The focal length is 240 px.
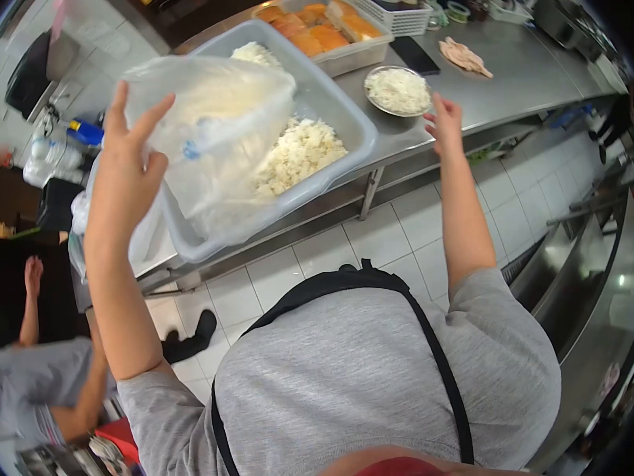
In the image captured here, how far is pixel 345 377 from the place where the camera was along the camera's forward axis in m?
0.164

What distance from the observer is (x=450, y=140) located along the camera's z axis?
0.316m

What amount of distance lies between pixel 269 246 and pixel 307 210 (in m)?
0.581

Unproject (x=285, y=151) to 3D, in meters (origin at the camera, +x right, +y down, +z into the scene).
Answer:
(-0.061, -0.168, 0.452)

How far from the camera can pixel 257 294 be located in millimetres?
1356

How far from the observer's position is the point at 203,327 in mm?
1362

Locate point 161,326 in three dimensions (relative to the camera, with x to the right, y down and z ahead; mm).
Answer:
(-1074, 619, 1369)

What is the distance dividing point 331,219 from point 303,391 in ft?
3.655

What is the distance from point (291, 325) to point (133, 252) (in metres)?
0.542

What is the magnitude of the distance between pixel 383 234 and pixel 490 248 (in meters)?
1.009

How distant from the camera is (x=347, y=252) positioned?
1.297 metres

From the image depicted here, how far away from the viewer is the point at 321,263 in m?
1.294

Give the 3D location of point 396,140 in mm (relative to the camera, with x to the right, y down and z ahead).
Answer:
(166, -200, 458)

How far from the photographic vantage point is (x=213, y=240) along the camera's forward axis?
1.086ft

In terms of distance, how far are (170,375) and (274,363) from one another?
0.524 feet

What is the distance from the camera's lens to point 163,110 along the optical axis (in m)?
0.167

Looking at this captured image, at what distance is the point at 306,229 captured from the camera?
1.308m
